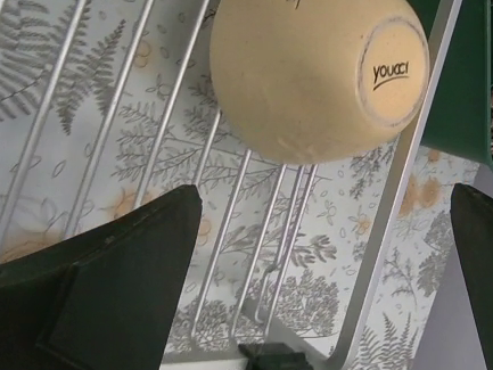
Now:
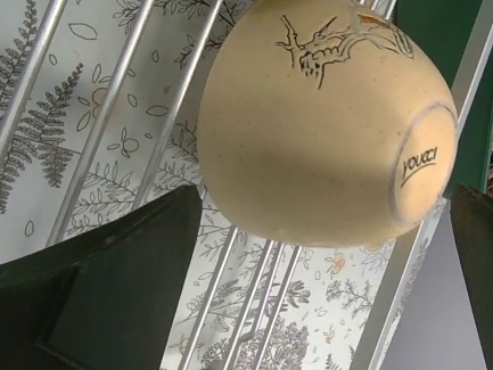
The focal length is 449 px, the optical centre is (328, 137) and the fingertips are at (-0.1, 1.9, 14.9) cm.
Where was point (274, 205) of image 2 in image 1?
[271, 109]
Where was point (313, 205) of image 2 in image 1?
[300, 104]
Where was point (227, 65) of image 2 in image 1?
[228, 4]
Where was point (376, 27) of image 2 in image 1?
out of view
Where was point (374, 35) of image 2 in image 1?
out of view
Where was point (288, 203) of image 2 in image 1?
[281, 106]
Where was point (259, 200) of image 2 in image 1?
[259, 108]
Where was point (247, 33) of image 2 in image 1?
out of view
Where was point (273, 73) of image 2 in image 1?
[262, 2]
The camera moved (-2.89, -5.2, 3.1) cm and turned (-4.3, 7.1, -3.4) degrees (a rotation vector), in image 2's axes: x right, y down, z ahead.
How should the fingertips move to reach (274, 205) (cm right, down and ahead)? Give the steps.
In image 1: (271, 109)
Lens distortion: small
Corrected for the turn = (271, 109) rotated by (4.3, -7.1, 3.4) degrees = (215, 69)
Shift in y = 69 - 205 = -136 px
Pixels from centre = 69 - 137 = -68 px
Depth = (focal length * move down - pixels from centre * move ahead) / shift = (449 * (-5.2) - (-68) * 3.1) / (-136) = (-2334.8 - (-210.8)) / (-136) = -2124 / (-136) = 15.6 cm
Right of the camera = (x - centre x) * depth / focal length = (274 - 328) * 15.6 / 449 = -1.9 cm
Down from the camera = (y - centre y) * depth / focal length = (205 - 137) * 15.6 / 449 = 2.4 cm
Offset = (right, down, depth) - fingertips = (-1.9, 2.4, 15.6) - (-0.1, 1.9, 14.9) = (-1.8, 0.5, 0.7) cm
Is that point where the fingertips would close? yes
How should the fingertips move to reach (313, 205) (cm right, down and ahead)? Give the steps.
In image 1: (300, 104)
Lens distortion: small
Corrected for the turn = (300, 104) rotated by (4.3, -7.1, 3.4) degrees = (246, 66)
Shift in y = 66 - 205 = -139 px
Pixels from centre = 66 - 137 = -71 px
Depth = (focal length * move down - pixels from centre * move ahead) / shift = (449 * (-5.2) - (-71) * 3.1) / (-139) = (-2334.8 - (-220.1)) / (-139) = -2114.7 / (-139) = 15.2 cm
Right of the camera = (x - centre x) * depth / focal length = (313 - 328) * 15.2 / 449 = -0.5 cm
Down from the camera = (y - centre y) * depth / focal length = (205 - 137) * 15.2 / 449 = 2.3 cm
Offset = (right, down, depth) - fingertips = (-0.5, 2.3, 15.2) - (-0.1, 1.9, 14.9) = (-0.4, 0.4, 0.3) cm
Is that point where the fingertips would close? yes
